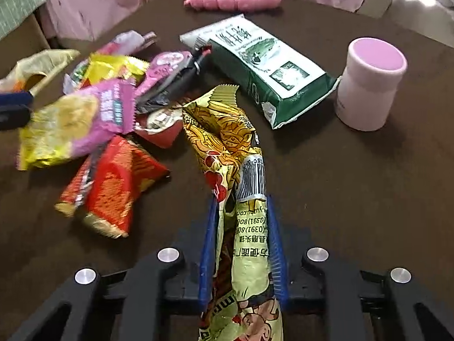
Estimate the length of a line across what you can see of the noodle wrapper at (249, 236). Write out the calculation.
Actual size ≈ 2.6 cm
Edge pixels: (204, 240), (279, 235)
Size in pixels = √((279 − 204)² + (240 − 235)²) = 75 px
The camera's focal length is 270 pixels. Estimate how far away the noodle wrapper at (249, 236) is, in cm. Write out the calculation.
Depth = focal length × actual size / size in pixels = 270 × 2.6 / 75 = 9.4 cm
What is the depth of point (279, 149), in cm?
21.8
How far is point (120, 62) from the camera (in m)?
0.278
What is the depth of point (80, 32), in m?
1.156
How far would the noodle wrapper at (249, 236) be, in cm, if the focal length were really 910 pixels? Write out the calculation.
Depth = focal length × actual size / size in pixels = 910 × 2.6 / 75 = 31.5 cm
